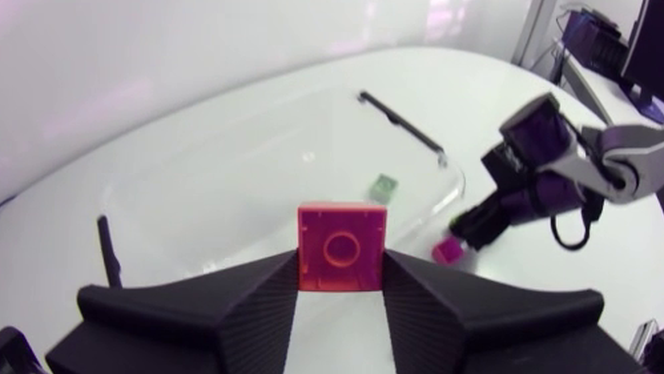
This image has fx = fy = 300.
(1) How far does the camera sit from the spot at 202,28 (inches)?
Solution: 19in.
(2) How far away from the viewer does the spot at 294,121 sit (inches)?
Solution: 12in.
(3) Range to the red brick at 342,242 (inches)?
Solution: 4in.
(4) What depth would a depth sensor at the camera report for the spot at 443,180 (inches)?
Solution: 9in.
